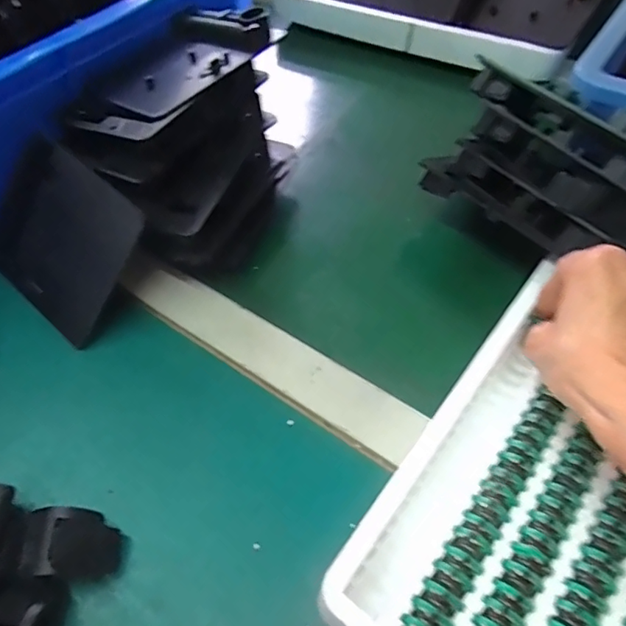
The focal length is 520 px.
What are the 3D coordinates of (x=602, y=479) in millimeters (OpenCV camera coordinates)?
(147, 87, 288)

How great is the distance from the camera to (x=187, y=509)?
300 mm

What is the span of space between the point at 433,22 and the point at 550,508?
0.49 metres

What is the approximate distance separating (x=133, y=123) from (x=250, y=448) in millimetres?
234

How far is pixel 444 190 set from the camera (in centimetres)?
41.1

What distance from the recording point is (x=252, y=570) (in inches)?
10.88

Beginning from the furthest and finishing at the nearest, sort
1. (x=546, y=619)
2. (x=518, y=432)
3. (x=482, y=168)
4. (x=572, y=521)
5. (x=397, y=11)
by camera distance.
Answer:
(x=397, y=11) → (x=482, y=168) → (x=518, y=432) → (x=572, y=521) → (x=546, y=619)

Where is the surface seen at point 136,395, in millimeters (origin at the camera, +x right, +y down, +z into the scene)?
(-120, 56, 340)

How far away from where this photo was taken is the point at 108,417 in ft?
1.09

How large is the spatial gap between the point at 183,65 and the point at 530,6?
1.196 feet

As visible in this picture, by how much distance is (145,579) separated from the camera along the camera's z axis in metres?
0.27

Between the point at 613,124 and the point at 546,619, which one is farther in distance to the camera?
the point at 613,124

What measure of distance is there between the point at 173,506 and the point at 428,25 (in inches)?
20.67

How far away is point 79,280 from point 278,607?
9.97 inches

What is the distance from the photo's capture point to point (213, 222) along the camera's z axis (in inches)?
14.18

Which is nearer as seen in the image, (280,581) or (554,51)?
(280,581)

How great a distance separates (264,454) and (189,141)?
0.751 ft

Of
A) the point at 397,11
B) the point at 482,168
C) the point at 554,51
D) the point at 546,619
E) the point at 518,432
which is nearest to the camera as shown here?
the point at 546,619

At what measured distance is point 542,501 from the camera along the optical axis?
27.7cm

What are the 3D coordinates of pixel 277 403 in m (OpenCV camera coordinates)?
(-0.025, 0.060, 0.338)

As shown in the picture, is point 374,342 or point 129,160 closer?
point 129,160

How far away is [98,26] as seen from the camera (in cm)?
40.4

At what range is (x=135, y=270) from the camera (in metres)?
0.35
